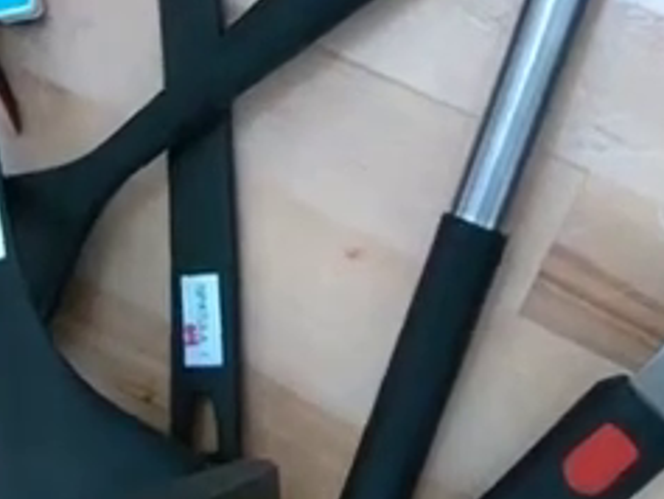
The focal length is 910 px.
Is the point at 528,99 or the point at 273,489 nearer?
the point at 273,489

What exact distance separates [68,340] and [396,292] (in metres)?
0.11

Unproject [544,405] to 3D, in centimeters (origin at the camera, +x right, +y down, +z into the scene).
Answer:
(6.1, 4.4, 25.1)

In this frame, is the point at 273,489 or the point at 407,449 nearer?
the point at 273,489

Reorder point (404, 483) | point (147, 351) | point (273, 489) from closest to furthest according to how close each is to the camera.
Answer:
point (273, 489)
point (404, 483)
point (147, 351)

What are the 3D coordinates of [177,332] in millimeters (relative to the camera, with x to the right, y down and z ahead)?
(-46, 26, 281)

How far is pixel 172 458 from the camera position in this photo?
256mm

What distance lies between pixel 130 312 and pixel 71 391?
42 mm

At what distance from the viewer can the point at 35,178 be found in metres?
0.28

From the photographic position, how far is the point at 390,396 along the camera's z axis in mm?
252

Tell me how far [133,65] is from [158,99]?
26 mm

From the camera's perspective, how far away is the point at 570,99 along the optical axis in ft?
0.82

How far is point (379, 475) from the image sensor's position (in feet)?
0.83

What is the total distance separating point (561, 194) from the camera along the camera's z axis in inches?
9.84

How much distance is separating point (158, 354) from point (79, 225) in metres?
0.05

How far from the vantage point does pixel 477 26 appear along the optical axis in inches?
10.13

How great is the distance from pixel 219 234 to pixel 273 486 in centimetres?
17.5

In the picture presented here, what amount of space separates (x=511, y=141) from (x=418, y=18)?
48 millimetres

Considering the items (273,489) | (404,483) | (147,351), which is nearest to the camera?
(273,489)

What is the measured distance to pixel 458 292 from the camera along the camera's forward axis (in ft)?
0.80

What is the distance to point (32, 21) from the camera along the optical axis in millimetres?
303

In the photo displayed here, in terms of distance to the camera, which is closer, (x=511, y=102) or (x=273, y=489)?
(x=273, y=489)

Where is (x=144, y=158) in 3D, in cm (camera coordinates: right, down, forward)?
(-5.4, -2.6, 27.7)
